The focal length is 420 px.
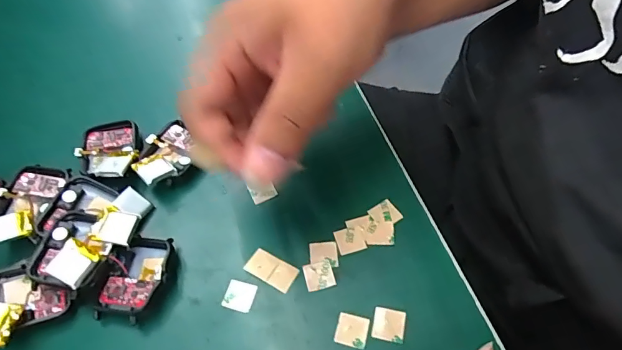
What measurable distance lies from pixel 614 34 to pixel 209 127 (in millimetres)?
202

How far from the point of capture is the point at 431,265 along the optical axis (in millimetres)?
227

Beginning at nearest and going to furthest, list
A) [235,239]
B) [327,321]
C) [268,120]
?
1. [268,120]
2. [327,321]
3. [235,239]

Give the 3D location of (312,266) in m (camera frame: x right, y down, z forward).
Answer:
(0.001, 0.050, 0.232)

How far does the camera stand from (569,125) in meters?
0.228

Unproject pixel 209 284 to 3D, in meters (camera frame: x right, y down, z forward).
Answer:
(-0.056, 0.060, 0.232)

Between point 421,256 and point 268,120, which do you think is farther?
point 421,256

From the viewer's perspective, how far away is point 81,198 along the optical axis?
26.0cm

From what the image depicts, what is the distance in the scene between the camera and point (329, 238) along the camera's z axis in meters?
0.243

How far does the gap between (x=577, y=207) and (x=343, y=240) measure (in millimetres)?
125

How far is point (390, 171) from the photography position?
26.3 centimetres

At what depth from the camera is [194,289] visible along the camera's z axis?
0.231 metres

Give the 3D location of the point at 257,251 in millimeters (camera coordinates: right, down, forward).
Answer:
(-31, 44, 241)

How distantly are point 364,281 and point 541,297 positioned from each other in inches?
5.03

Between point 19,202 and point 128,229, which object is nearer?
point 128,229

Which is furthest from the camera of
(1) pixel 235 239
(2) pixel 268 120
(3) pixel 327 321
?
(1) pixel 235 239

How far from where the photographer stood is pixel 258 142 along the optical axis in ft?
0.607

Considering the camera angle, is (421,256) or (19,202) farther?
(19,202)

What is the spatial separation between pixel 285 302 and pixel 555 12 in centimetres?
21.3

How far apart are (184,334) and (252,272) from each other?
4.6 cm

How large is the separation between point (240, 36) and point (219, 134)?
45 mm

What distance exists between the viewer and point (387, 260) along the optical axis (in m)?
0.232

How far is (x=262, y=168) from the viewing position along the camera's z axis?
182 mm
